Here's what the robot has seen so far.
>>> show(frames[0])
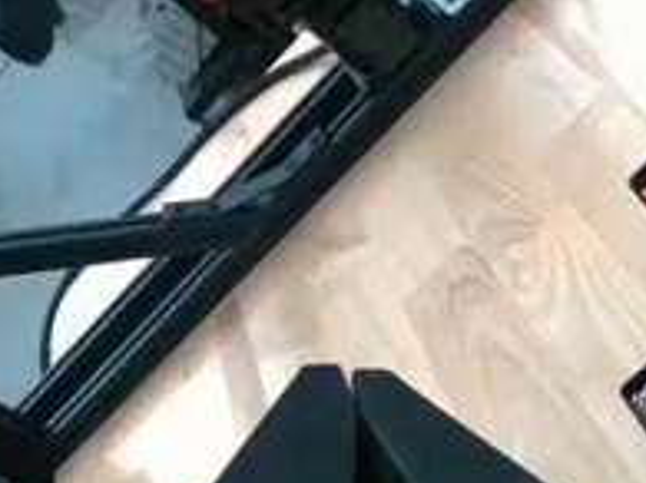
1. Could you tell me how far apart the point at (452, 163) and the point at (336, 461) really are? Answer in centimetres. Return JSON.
{"result_cm": 49.8}
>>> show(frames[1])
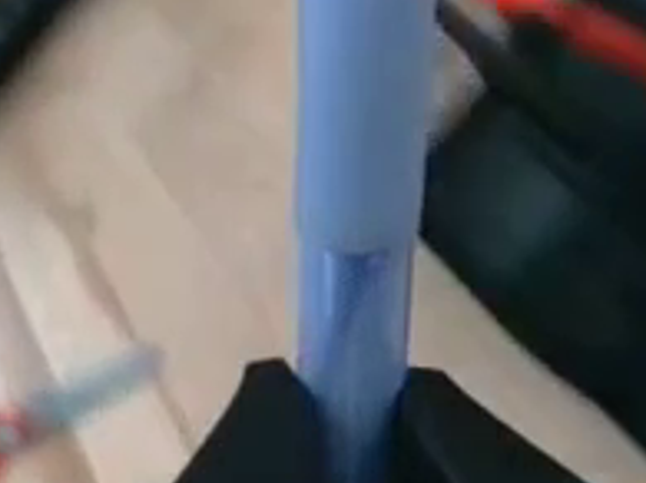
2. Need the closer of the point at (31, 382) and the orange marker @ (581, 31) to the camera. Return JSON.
{"result": "orange marker @ (581, 31)"}
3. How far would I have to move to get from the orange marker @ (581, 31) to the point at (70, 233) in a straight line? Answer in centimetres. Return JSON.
{"result_cm": 28.8}
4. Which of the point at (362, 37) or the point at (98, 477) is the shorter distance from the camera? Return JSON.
{"result": "point at (362, 37)"}
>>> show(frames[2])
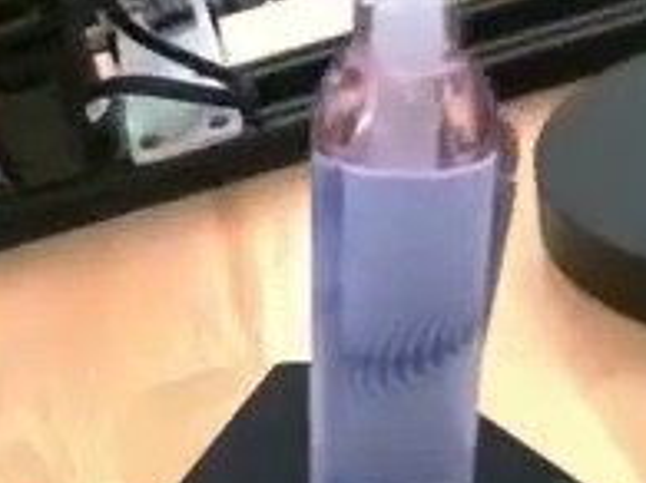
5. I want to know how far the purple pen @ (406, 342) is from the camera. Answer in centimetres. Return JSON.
{"result_cm": 6.7}
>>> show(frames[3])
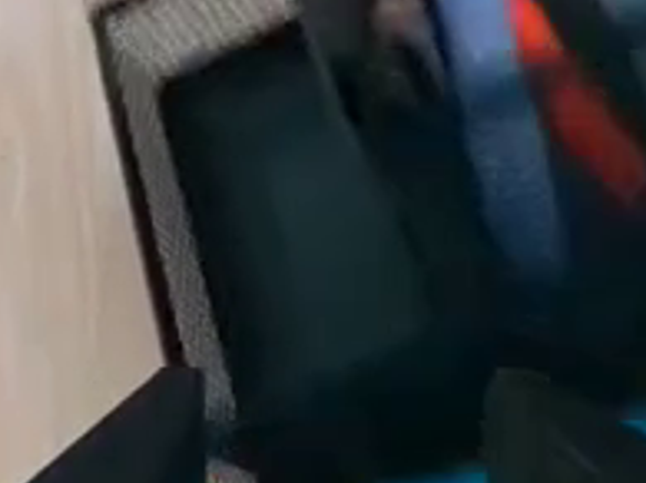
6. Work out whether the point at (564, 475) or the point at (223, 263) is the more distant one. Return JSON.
{"result": "point at (223, 263)"}
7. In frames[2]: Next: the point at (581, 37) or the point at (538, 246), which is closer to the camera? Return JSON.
{"result": "point at (538, 246)"}
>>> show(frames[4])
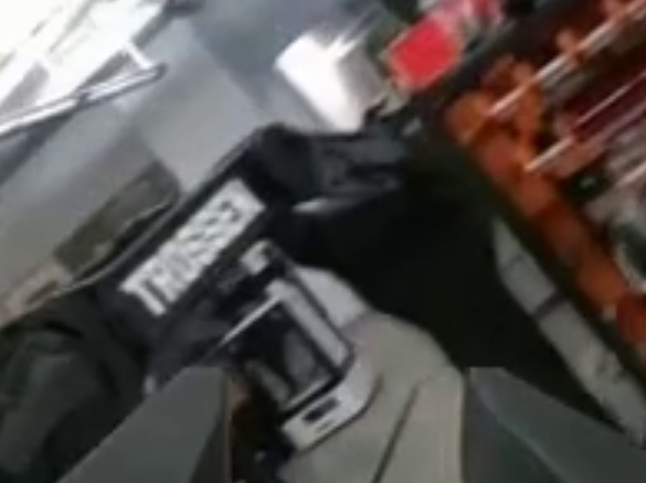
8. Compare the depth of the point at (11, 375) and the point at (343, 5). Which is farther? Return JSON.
{"result": "point at (343, 5)"}
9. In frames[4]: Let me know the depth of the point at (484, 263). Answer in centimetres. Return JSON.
{"result_cm": 54.8}
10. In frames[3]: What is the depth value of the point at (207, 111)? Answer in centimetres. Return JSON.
{"result_cm": 24.9}
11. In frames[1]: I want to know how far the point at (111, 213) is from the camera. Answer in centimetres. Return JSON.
{"result_cm": 49.2}
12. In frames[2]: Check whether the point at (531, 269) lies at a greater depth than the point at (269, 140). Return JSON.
{"result": false}
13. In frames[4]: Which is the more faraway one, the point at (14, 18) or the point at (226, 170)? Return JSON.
{"result": "point at (14, 18)"}
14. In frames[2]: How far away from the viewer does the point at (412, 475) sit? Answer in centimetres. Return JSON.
{"result_cm": 6.9}
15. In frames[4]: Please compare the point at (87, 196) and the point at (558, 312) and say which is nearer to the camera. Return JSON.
{"result": "point at (558, 312)"}
